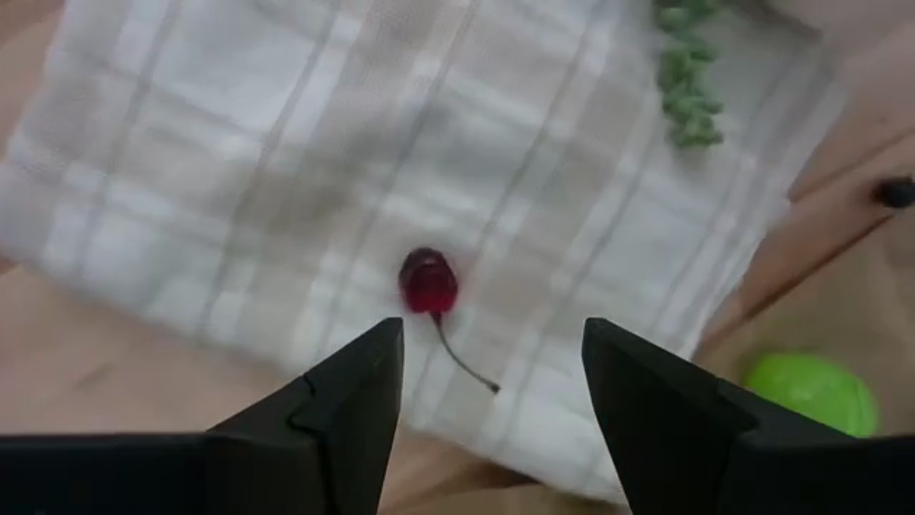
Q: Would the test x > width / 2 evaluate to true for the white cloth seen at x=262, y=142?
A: no
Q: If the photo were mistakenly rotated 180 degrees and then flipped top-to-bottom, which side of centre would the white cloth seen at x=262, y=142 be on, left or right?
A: right
